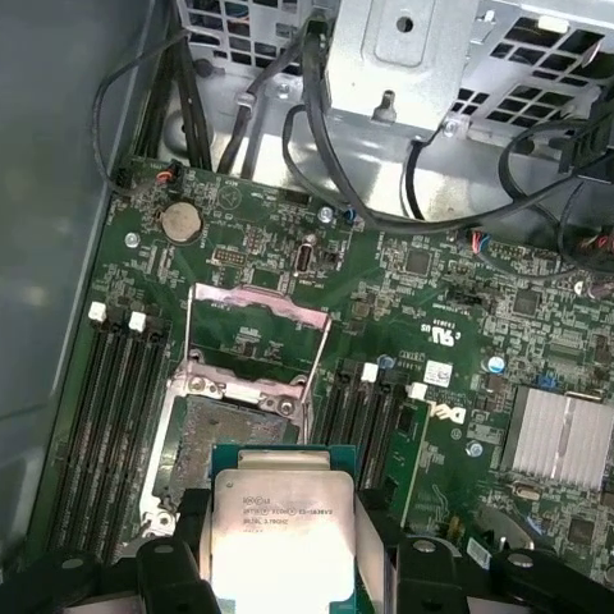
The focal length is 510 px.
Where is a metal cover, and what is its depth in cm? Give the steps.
Location: (559, 438)
Edges: (511, 427), (608, 449)
Span in pixels = sqrt((608 - 511)**2 + (449 - 427)**2) = 99 px
Actual span ~ 4.8 cm
Distance = focal length * actual span / span in pixels = 510 * 4.8 / 99 = 24.7 cm
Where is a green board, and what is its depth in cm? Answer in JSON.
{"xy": [408, 299], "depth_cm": 25.9}
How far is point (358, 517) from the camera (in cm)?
14.7
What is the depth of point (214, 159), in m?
0.282
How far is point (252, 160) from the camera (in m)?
0.279
